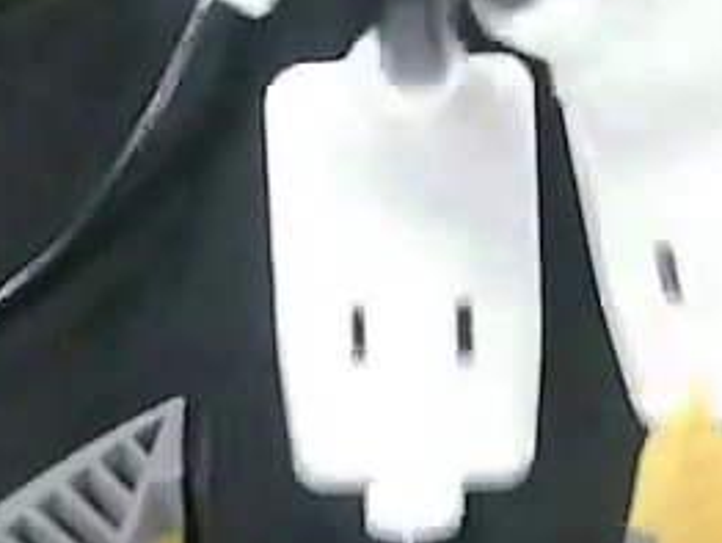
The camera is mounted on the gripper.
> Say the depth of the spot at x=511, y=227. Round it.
Somewhere near 14 centimeters.
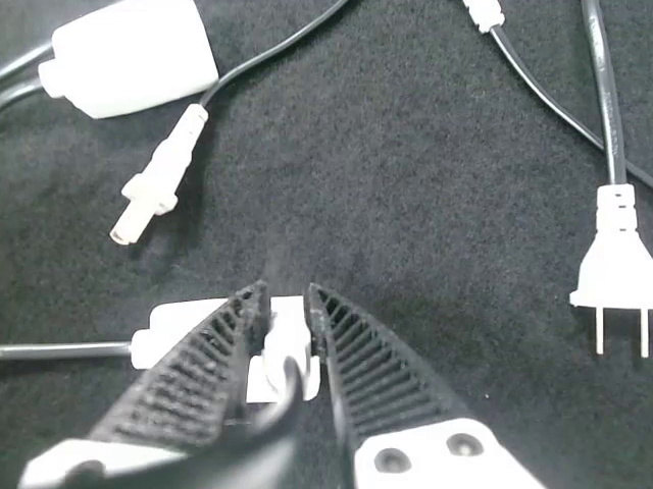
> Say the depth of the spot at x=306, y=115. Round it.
Somewhere near 17 centimeters.
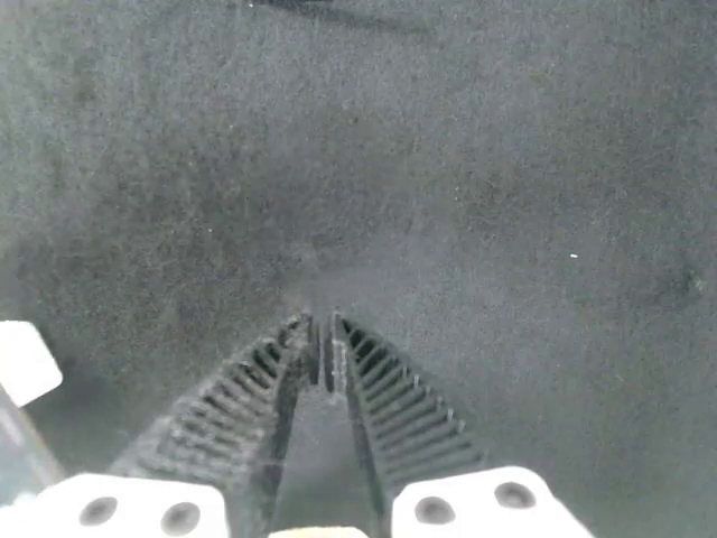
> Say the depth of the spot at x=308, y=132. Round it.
Somewhere near 19 centimeters.
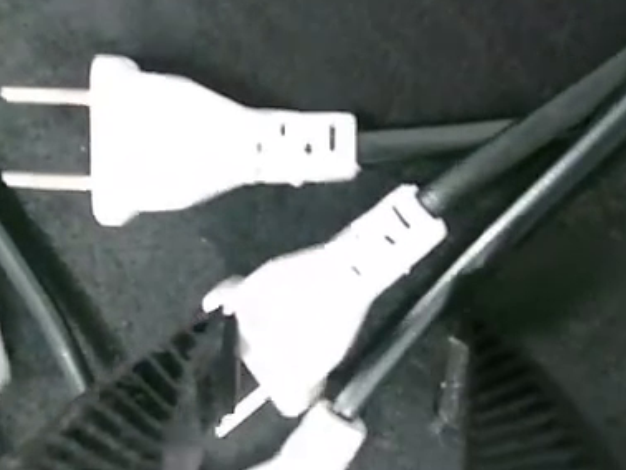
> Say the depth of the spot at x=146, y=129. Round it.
Somewhere near 11 centimeters.
